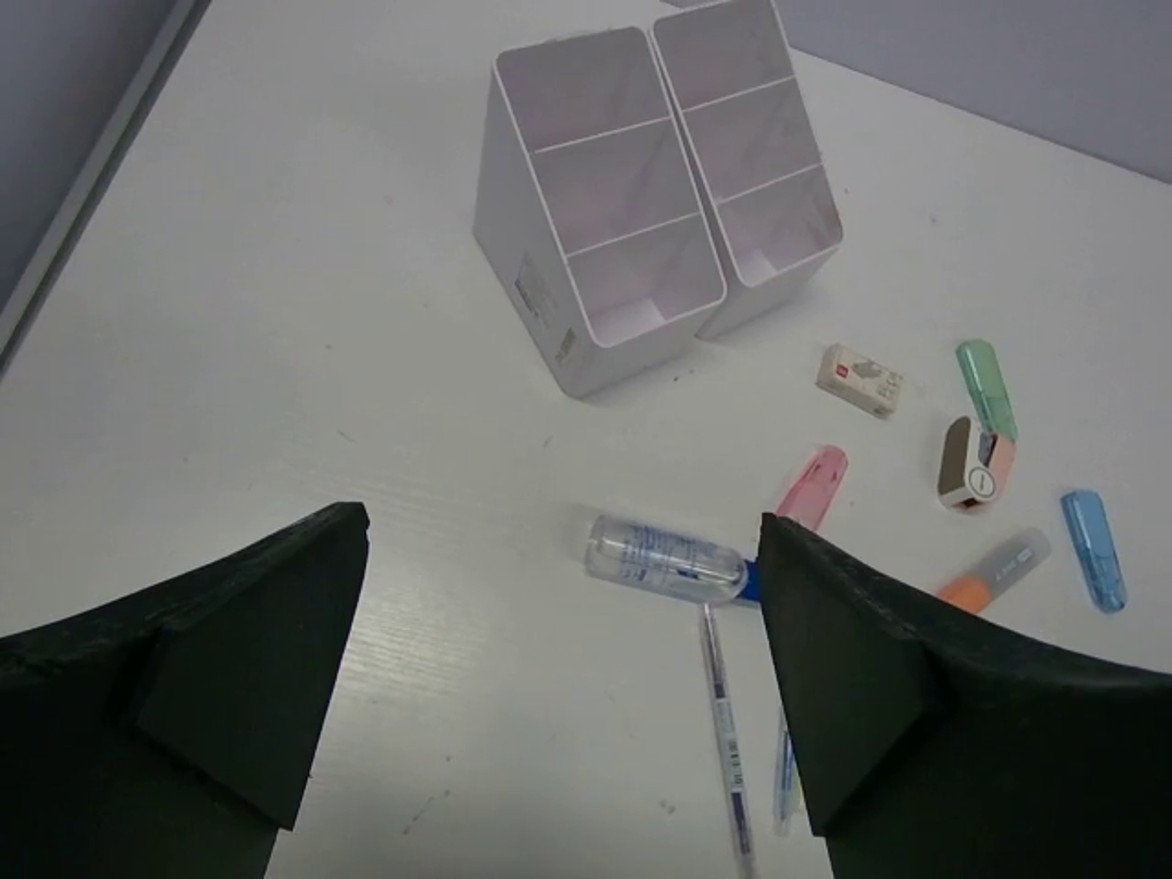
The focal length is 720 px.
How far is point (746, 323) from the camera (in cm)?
50.5
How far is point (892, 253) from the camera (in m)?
0.567
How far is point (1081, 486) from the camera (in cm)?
52.7
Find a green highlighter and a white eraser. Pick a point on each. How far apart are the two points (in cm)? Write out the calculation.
Green highlighter: pixel (978, 358), depth ≈ 53.4 cm
White eraser: pixel (852, 376), depth ≈ 49.1 cm
Gap across the image ≈ 11.3 cm
Depth gap = 53.4 - 49.1 = 4.3 cm
Straight-line distance = √(gap across the image² + depth gap²) = √(11.3² + 4.3²) = 12.1 cm
